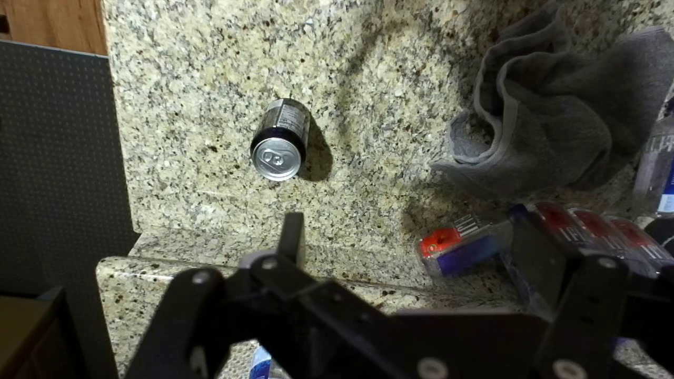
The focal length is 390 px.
Which is at a greater distance from the camera, point column 514, row 309 or point column 546, row 352? Answer in a sentence.
Point column 514, row 309, it's more distant.
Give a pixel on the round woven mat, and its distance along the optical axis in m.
No round woven mat in view, so I can't say.
At which pixel can you see the grey towel, and how far away, in m?
column 558, row 110, 0.465 metres
